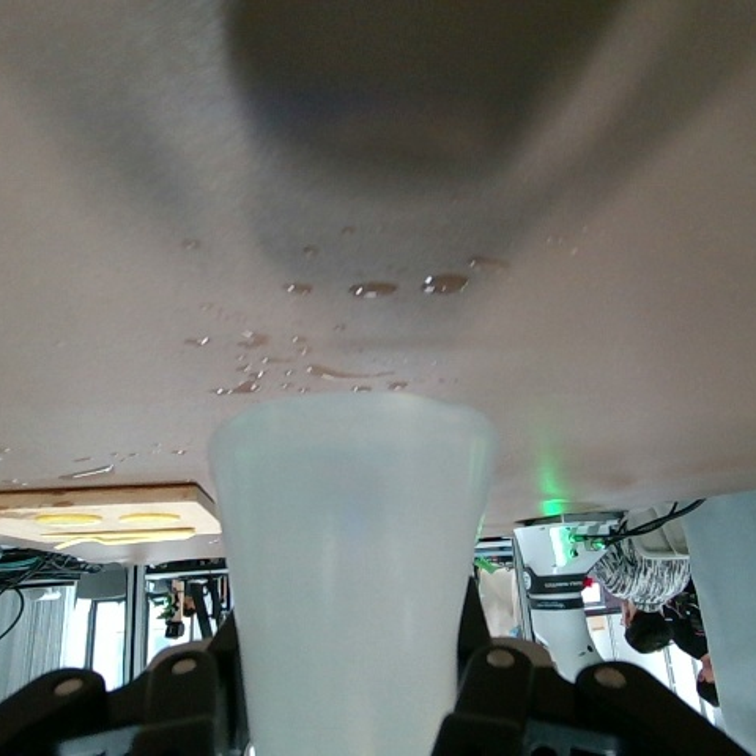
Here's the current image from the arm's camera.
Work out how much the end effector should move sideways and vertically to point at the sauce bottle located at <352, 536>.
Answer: 0.0 centimeters left, 3.0 centimeters up
